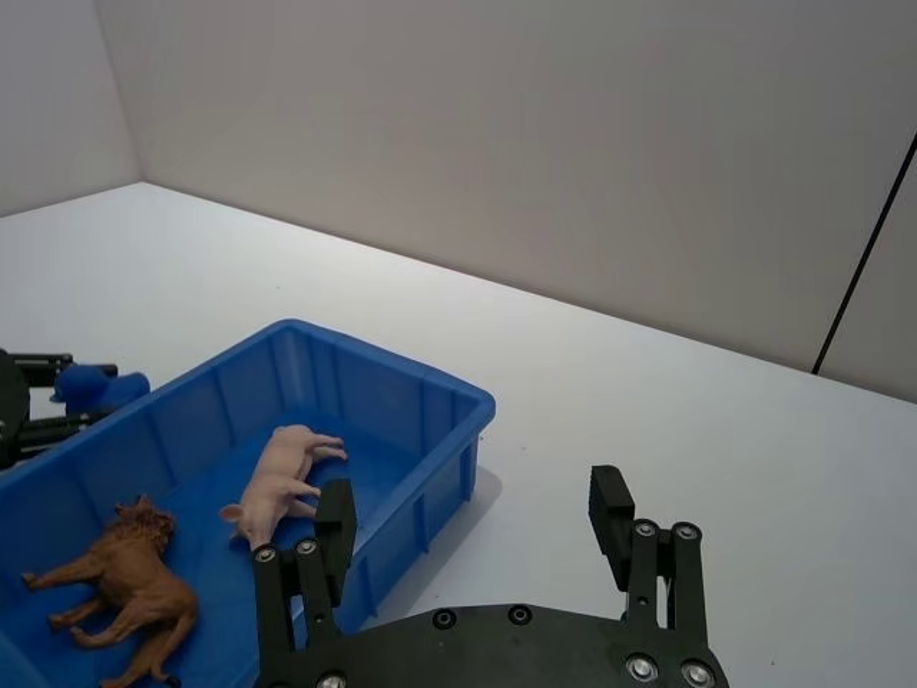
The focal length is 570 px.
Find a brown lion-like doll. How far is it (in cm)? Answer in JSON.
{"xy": [129, 574], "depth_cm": 27.7}
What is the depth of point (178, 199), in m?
0.824
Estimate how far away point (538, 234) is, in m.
0.579
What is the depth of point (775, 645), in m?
0.287
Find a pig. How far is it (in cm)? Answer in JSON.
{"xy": [294, 447], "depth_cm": 35.8}
